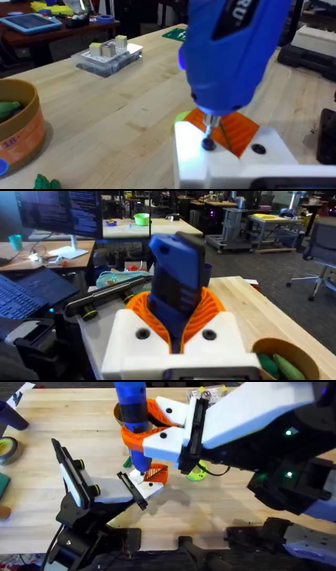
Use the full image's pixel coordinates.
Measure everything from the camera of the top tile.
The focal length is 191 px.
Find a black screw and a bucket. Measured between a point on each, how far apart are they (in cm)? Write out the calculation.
Black screw: at (208, 144), depth ≈ 9.3 cm
Bucket: at (24, 133), depth ≈ 27.3 cm
Gap in the image plane ≈ 22.6 cm
Depth gap = 27.3 − 9.3 = 18.0 cm
Distance = √(gap in the image plane² + depth gap²) = √(22.6² + 18.0²) = 28.9 cm
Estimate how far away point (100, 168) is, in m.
0.308
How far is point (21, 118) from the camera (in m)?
0.264
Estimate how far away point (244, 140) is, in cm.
10.4
